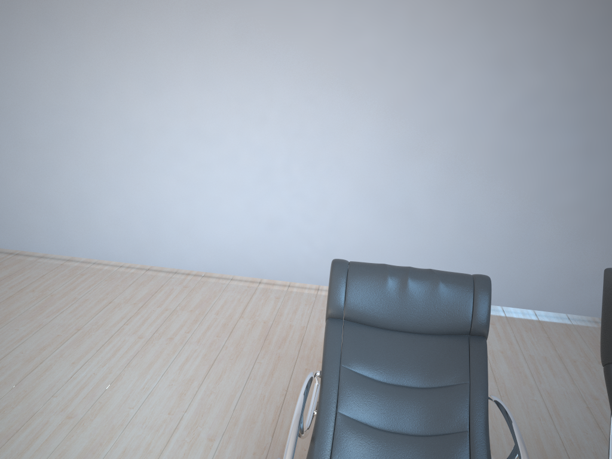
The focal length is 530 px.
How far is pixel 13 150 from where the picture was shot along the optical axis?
446 cm

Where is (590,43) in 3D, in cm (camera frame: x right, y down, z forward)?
(192, -125, 358)

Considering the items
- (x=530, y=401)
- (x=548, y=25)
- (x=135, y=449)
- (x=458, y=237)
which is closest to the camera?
(x=135, y=449)

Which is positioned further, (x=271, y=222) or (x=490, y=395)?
(x=271, y=222)

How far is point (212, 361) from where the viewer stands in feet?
10.9

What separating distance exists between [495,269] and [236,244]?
2.08m

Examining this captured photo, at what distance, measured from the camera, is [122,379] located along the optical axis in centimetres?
310

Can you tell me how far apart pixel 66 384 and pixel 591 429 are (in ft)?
9.67

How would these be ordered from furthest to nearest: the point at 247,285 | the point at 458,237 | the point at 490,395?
the point at 247,285 → the point at 458,237 → the point at 490,395

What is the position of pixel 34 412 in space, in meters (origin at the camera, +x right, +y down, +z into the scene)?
(-1.42, 0.96, 2.78)

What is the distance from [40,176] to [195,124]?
4.85 feet

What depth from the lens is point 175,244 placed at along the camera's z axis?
4.50 metres

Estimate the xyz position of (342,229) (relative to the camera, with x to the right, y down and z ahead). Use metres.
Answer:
(0.29, 0.00, 4.24)

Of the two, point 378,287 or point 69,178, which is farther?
point 69,178

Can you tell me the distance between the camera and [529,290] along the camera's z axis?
13.7ft

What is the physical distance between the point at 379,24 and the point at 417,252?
1.73 m

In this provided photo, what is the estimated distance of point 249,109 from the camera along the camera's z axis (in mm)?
4059

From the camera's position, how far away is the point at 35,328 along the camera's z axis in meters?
3.58

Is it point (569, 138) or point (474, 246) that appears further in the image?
point (474, 246)

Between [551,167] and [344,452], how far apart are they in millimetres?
2780

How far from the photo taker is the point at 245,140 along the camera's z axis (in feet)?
13.6

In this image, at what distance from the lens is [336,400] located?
214 cm

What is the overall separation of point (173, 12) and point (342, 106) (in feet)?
4.69
